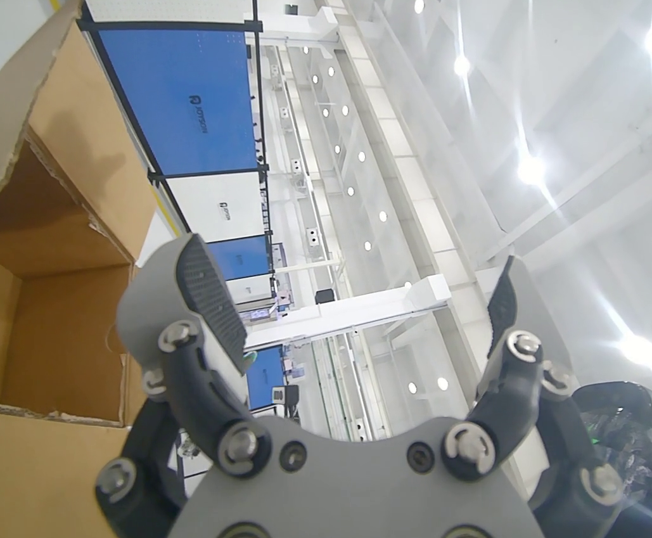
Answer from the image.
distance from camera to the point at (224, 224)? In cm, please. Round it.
398 centimeters

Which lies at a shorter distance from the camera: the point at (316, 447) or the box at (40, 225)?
The point at (316, 447)

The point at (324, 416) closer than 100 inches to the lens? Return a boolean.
False

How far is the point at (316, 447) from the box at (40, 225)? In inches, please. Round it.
18 inches

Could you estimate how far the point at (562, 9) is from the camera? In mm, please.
2804 millimeters

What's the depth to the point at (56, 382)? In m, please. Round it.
0.41 meters

